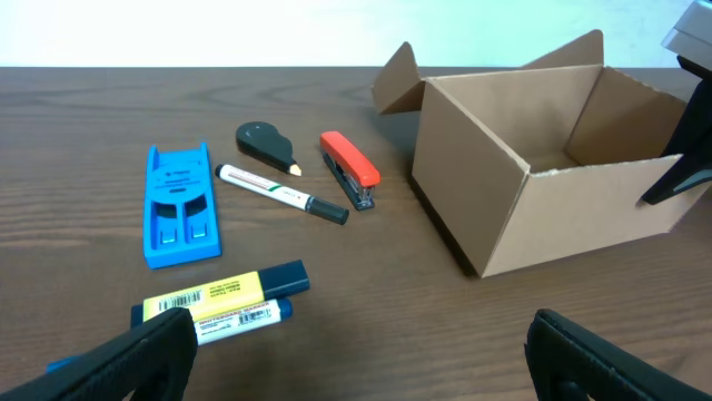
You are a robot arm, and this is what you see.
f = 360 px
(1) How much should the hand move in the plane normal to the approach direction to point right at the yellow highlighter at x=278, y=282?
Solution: Go 2.2 inches to the left and 3.6 inches down.
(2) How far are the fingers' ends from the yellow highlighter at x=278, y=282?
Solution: It measures 6.8 inches.
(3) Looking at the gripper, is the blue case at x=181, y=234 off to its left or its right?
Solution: Confirmed: left.
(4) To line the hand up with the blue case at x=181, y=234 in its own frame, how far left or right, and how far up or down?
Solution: In the end effector's frame, pointing the fingers straight at the blue case at x=181, y=234 calls for a shift of 5.3 inches to the left and 2.9 inches down.
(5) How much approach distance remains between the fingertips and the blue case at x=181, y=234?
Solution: About 6.6 inches, forward only.
